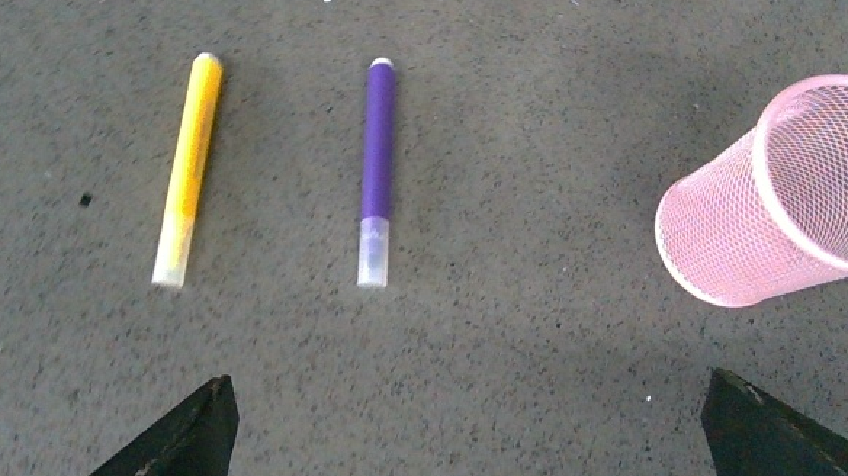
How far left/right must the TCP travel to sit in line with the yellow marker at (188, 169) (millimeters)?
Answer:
left by 124 mm
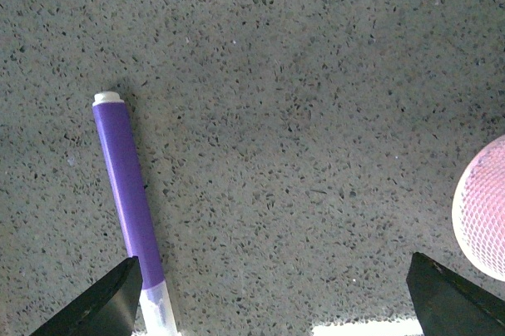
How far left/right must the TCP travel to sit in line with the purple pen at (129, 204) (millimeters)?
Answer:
left by 62 mm
